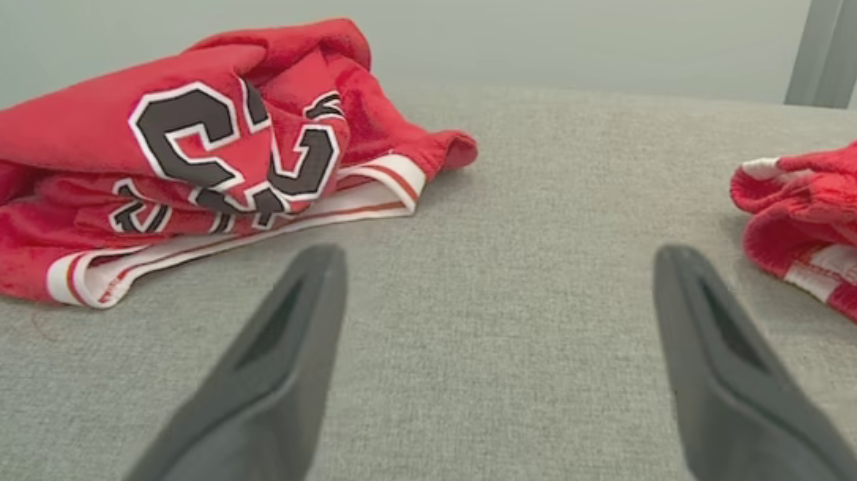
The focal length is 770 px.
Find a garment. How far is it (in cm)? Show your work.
Location: (232, 144)
Opposite edges: (155, 62), (213, 252)
Span in pixels = sqrt((213 - 155)**2 + (252 - 62)**2) = 199 px
Physical span ~ 8.5 cm
Depth = focal length * physical span / span in pixels = 770 * 8.5 / 199 = 32.9 cm
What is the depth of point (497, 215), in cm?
37.6
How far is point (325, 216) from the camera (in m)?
0.367
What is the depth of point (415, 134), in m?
0.385
